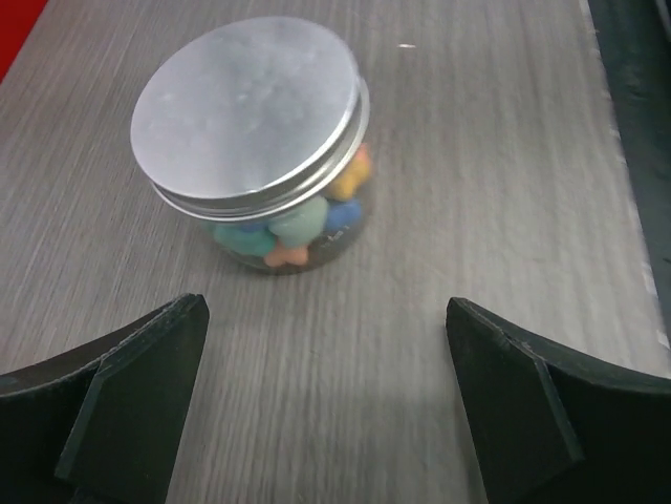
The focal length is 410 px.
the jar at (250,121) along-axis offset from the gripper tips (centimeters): 3.6
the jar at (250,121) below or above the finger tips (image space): above
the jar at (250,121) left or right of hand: left
